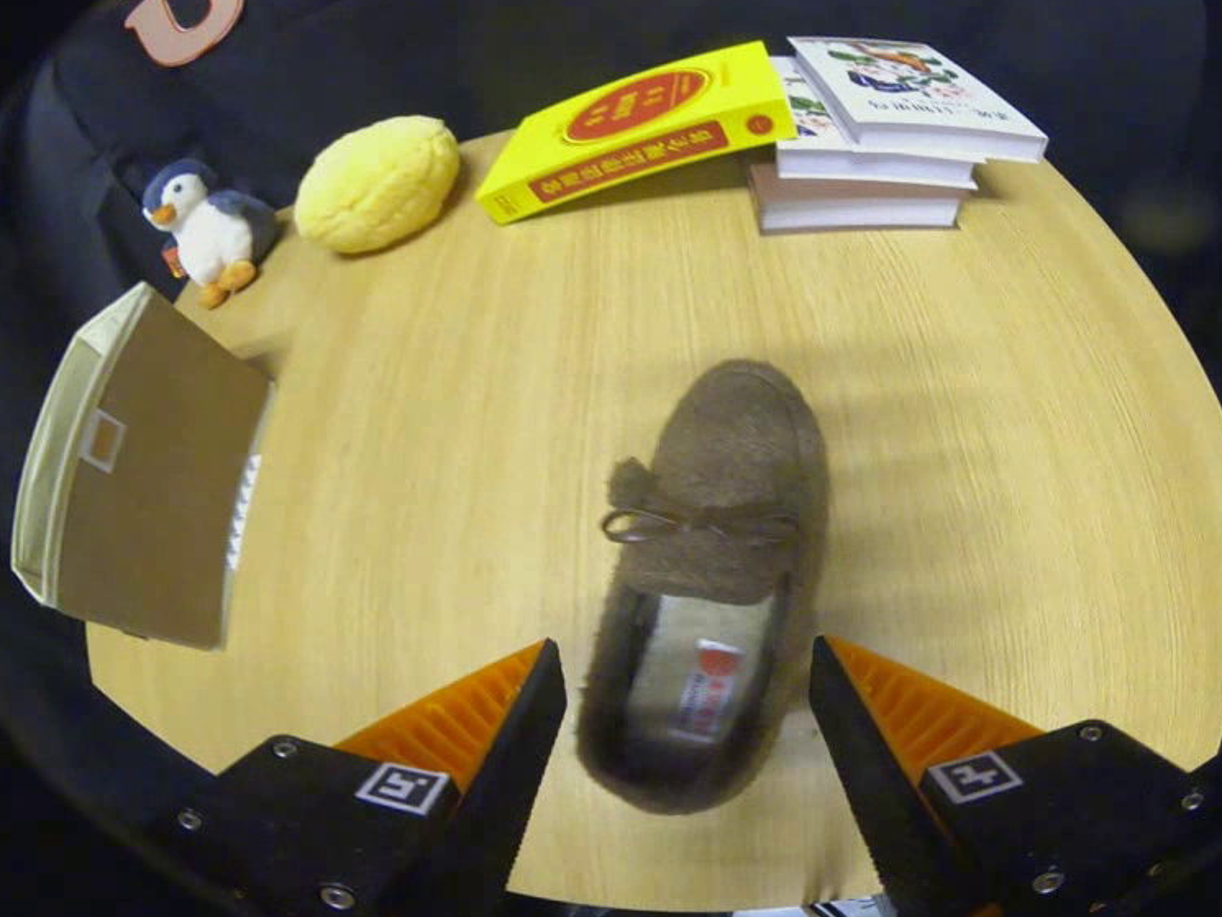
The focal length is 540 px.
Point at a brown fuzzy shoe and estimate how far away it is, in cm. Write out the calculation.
Position in the image: (709, 561)
Opposite edges: (613, 576), (813, 600)
Size in the image = √((813 − 613)² + (600 − 576)²) = 201 px
Real size ≈ 7.6 cm
Distance = focal length × real size / size in the image = 540 × 7.6 / 201 = 20.4 cm
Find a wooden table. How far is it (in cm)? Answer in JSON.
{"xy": [1012, 447], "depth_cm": 26.5}
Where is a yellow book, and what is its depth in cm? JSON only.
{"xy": [635, 130], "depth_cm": 33.6}
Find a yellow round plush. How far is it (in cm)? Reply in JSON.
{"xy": [378, 186], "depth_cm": 35.7}
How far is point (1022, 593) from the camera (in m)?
0.229
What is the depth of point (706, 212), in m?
0.384
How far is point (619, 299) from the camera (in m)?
0.352
